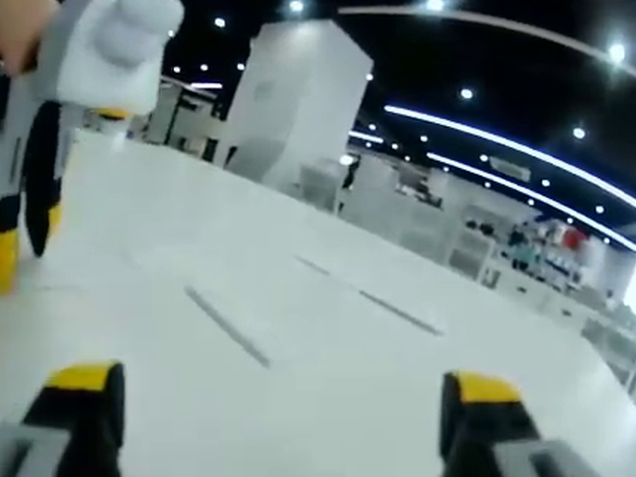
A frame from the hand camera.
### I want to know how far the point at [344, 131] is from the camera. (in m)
3.50 m

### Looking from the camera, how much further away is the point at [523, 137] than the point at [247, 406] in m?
3.88 m

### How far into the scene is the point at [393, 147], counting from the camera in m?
5.14 m

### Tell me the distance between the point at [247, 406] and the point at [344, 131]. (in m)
3.63 m

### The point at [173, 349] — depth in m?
0.16 m

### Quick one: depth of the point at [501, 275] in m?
2.17 m

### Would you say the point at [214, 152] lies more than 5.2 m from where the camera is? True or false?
false

